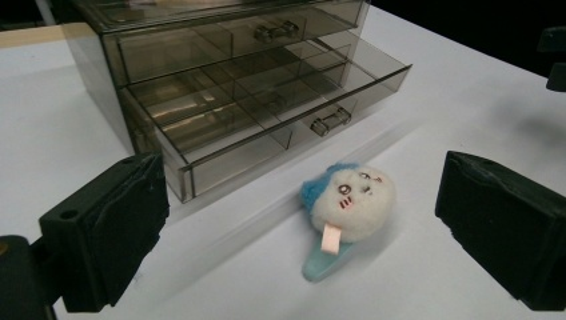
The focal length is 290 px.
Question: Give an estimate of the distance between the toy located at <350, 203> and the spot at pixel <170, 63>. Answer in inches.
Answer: Somewhere around 5.6 inches.

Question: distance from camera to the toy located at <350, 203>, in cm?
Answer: It's roughly 17.9 centimetres from the lens.

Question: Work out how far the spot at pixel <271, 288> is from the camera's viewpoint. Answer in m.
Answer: 0.168 metres or so.

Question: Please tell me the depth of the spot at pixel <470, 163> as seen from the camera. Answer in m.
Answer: Maybe 0.080 metres.

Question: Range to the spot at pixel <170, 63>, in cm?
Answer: Somewhere near 17.8 centimetres.

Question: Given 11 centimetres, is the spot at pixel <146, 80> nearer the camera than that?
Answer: no

